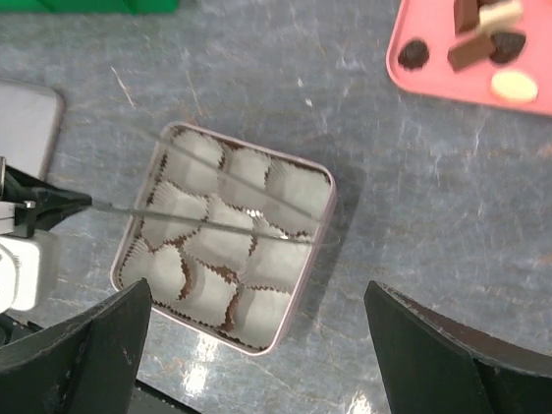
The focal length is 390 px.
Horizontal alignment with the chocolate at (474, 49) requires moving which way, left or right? Right, no doubt.
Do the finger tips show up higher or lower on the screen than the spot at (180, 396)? In the 2D image, the finger tips appear higher than the spot at (180, 396).
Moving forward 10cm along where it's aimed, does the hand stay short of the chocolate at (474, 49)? Yep.
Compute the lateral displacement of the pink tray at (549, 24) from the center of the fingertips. Probably 27.0cm to the right.
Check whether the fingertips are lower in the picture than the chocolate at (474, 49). Yep.
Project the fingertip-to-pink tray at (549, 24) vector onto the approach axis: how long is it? Around 29.6cm to go.
